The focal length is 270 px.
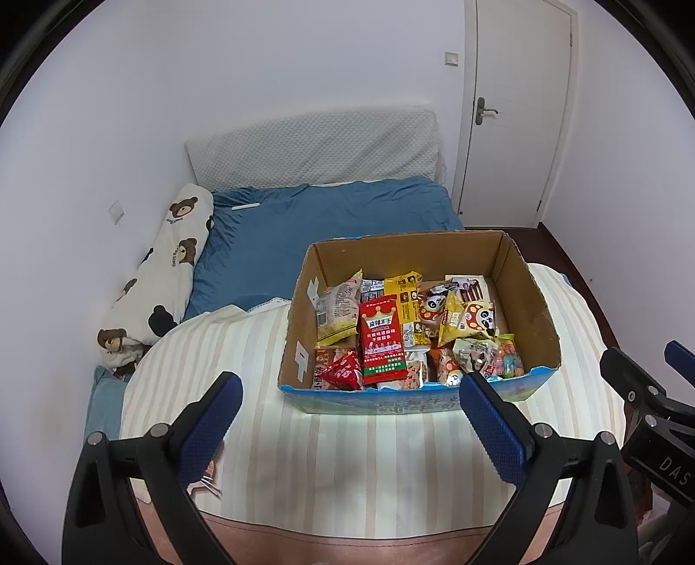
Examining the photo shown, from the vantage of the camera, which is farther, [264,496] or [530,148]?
[530,148]

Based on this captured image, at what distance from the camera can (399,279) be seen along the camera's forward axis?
17.18 inches

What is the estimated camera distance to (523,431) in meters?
0.06

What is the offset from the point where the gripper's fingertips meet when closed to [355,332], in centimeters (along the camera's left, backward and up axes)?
(-0.6, -23.9, -1.9)

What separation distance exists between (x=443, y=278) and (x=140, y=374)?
2.007 ft

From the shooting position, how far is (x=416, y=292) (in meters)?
0.39

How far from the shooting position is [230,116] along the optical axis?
113.9cm

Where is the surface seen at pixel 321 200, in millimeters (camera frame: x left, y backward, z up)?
(149, -1314, 485)

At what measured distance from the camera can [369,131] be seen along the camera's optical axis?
1.23 m

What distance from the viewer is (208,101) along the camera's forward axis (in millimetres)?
1039

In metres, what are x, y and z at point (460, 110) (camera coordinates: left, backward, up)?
(-0.601, -1.116, 1.003)

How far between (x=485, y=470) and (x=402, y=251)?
0.34 m

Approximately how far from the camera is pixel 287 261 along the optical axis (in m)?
1.04

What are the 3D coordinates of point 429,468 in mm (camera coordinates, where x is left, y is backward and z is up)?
(-96, -265, -212)

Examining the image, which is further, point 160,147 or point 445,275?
point 160,147

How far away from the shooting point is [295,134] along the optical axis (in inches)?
48.88

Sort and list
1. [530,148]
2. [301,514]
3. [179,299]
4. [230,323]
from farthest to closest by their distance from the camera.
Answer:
[530,148], [179,299], [230,323], [301,514]

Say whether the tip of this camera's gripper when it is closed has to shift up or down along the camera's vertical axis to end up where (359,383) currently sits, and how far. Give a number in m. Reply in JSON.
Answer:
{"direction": "down", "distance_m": 0.077}

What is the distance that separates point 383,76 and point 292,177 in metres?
0.78

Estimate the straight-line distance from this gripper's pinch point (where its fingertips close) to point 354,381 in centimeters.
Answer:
19.9

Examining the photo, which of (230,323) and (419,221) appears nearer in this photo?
(230,323)

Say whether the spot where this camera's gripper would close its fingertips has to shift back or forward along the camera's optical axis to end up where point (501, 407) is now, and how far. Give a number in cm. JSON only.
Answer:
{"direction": "back", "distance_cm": 5.3}

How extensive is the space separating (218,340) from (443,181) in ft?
4.99

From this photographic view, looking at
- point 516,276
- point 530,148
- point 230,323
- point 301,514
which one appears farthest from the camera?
point 530,148

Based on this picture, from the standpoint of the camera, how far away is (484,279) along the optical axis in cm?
43.0

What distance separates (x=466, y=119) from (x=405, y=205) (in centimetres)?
67.4

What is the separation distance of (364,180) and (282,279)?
828 millimetres
